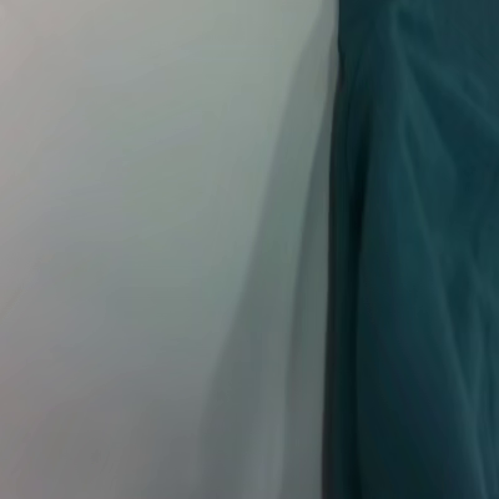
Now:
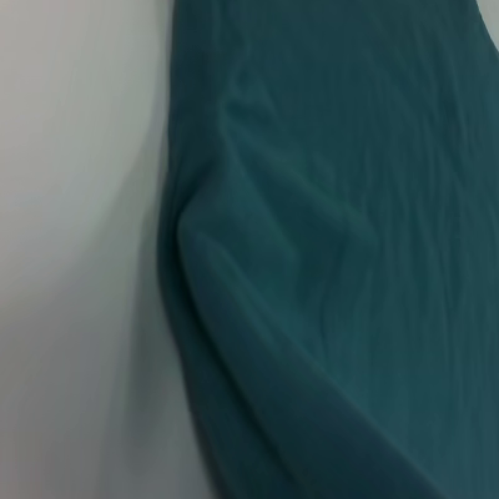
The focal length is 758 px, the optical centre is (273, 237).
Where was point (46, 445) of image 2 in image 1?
[243, 322]
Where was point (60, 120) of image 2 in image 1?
[248, 18]
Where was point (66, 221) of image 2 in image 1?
[255, 117]
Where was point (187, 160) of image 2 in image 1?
[359, 67]
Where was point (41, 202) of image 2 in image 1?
[234, 96]
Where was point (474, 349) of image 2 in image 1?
out of view
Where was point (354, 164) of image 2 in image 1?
out of view
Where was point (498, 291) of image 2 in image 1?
out of view
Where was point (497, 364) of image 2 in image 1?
out of view
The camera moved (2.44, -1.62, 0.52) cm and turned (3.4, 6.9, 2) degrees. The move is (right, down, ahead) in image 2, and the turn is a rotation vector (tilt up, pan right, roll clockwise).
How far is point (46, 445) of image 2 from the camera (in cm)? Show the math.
In image 1: (243, 322)
Lens distortion: small
Without the rotation = (243, 322) rotated by (-3.4, -6.9, -2) degrees = (154, 372)
Parallax in x = 154 - 46 = 108 px
Pixels from centre = 154 - 273 = -119 px
Depth = (focal length * move right - pixels from centre * move ahead) / parallax = (758 * 2.44 - (-119) * 0.52) / 108 = (1849.52 - (-61.88)) / 108 = 1911.4 / 108 = 17.7 cm
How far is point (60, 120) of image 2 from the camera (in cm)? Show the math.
In image 1: (248, 18)
Lens distortion: small
Without the rotation = (248, 18) rotated by (-3.4, -6.9, -2) degrees = (150, 66)
Parallax in x = 150 - 60 = 90 px
Pixels from centre = 150 - 273 = -123 px
Depth = (focal length * move right - pixels from centre * move ahead) / parallax = (758 * 2.44 - (-123) * 0.52) / 90 = (1849.52 - (-63.96)) / 90 = 1913.48 / 90 = 21.3 cm
